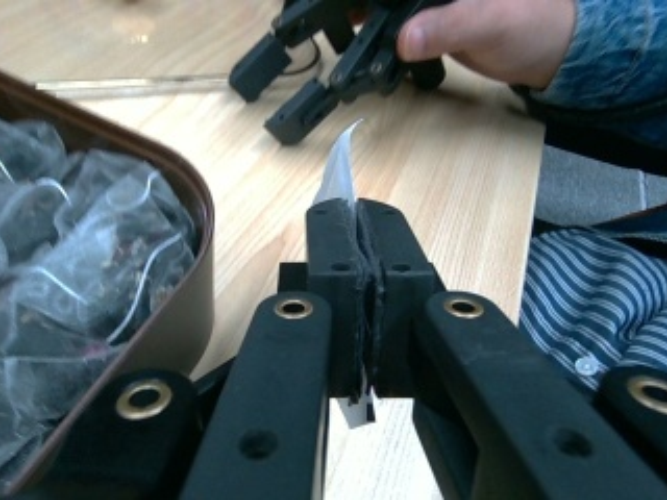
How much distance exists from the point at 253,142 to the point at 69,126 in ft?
0.37

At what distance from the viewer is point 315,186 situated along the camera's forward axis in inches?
10.01

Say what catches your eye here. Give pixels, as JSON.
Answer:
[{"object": "thin white slip", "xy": [340, 173]}]

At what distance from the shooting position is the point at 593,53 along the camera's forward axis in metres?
0.29

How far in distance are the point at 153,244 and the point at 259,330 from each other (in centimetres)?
8.7

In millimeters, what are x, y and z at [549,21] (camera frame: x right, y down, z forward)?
(129, -137, 273)

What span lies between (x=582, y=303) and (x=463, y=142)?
0.13 meters

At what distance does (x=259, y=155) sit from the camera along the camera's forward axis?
262 mm

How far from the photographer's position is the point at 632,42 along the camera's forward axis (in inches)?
11.15

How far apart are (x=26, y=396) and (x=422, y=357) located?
3.91 inches

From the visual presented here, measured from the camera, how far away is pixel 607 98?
31.1 cm

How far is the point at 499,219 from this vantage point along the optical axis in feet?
0.88

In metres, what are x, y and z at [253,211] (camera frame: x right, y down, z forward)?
(-0.042, -0.020, 0.233)

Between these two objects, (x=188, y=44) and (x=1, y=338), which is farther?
(x=188, y=44)

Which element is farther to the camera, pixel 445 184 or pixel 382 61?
pixel 445 184

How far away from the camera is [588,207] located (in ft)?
4.66

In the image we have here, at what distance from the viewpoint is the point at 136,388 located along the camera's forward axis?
0.06 meters

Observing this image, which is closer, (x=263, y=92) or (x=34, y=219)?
(x=34, y=219)
